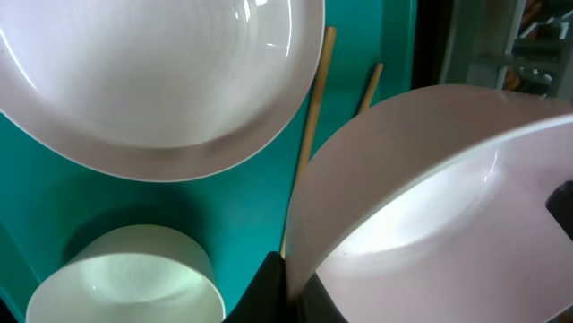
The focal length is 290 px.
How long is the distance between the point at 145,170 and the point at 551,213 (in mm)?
203

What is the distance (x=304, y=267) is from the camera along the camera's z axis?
2.73 inches

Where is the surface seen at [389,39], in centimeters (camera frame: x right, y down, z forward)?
(6.8, -8.2, 19.2)

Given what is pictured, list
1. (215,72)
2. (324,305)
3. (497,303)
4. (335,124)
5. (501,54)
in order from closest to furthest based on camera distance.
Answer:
(324,305)
(497,303)
(501,54)
(215,72)
(335,124)

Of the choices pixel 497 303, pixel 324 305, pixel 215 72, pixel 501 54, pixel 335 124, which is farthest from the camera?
pixel 335 124

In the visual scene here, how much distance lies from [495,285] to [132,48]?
22.1 centimetres

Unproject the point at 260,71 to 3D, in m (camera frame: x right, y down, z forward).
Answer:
(-0.017, -0.058, 0.184)

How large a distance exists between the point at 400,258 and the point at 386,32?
0.142 meters

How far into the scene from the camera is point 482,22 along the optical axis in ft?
0.494

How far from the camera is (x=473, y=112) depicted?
0.220 feet

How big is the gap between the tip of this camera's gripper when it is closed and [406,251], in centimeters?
7.4

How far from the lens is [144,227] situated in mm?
208

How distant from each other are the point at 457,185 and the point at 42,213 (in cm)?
25.4

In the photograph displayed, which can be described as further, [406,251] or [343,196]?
[406,251]

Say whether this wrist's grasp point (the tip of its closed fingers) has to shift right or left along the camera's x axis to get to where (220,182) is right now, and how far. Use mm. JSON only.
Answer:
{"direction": "left", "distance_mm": 48}

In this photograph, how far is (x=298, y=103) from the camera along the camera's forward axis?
184 mm

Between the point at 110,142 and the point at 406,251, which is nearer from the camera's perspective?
the point at 406,251

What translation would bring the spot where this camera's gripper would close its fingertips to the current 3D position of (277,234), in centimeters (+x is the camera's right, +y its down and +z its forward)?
(-0.7, 2.6, 14.7)

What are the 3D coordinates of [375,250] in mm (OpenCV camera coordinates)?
(42, 42, 137)

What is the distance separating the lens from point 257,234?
0.239 meters

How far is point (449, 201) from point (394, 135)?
2.79 inches

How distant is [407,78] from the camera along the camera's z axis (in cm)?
19.7

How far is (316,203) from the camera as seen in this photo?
8.1 centimetres

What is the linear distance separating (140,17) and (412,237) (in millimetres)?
185

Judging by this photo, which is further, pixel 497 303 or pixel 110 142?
pixel 110 142

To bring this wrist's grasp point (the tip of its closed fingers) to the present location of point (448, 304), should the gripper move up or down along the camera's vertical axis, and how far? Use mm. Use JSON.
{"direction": "down", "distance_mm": 32}

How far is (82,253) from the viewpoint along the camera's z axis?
0.186 meters
